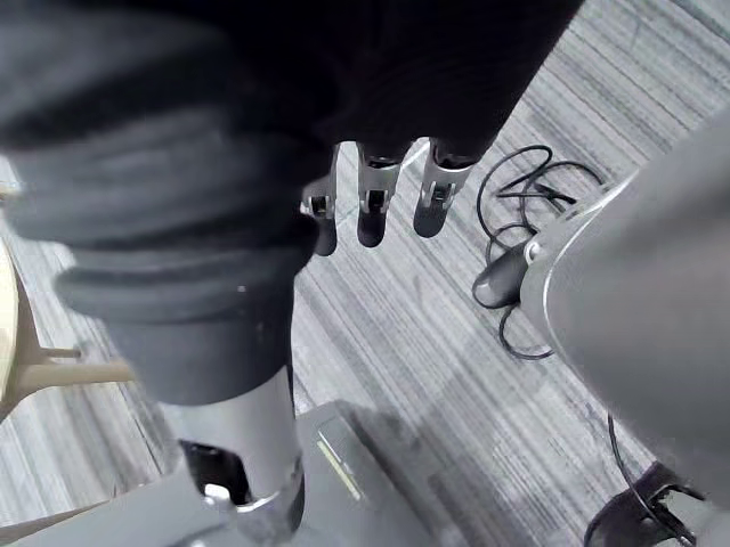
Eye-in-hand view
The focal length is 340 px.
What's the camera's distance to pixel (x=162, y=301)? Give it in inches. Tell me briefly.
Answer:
The camera is separated from pixel (x=162, y=301) by 2.0 inches.
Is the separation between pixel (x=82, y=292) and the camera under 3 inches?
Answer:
Yes.
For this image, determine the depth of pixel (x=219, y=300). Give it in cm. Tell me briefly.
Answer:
The estimated depth of pixel (x=219, y=300) from the camera is 5.3 centimeters.
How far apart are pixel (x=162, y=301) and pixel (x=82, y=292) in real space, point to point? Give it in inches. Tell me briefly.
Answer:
Between pixel (x=162, y=301) and pixel (x=82, y=292), the distance is 0.5 inches.
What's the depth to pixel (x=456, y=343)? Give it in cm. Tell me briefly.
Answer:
Pixel (x=456, y=343) appears at a camera distance of 57.7 centimeters.
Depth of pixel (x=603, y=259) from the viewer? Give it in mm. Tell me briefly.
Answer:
The depth of pixel (x=603, y=259) is 135 millimeters.
